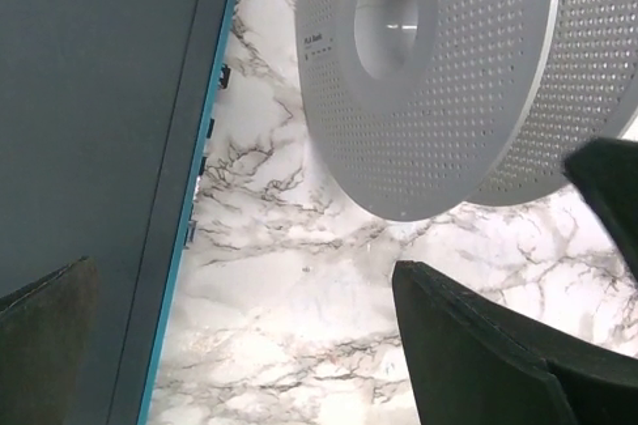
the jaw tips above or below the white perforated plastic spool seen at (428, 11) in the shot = Below.
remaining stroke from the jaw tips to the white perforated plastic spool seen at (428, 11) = 12.3cm.
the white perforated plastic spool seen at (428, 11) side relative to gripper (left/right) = Right.
